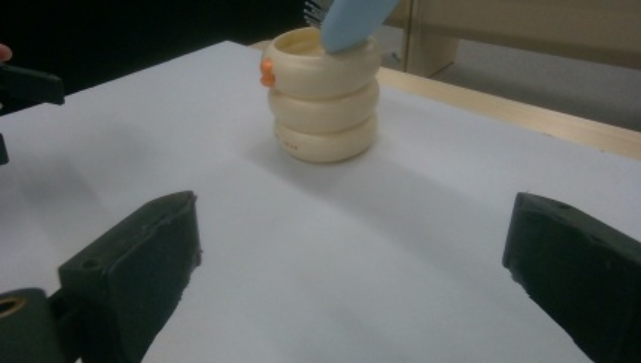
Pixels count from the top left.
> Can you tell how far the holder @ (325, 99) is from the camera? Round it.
around 10 in
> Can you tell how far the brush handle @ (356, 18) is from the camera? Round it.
around 9 in
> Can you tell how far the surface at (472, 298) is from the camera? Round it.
around 8 in
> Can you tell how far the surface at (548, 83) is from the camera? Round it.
around 72 in
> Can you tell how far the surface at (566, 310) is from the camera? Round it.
around 3 in
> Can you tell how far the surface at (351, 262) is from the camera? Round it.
around 9 in
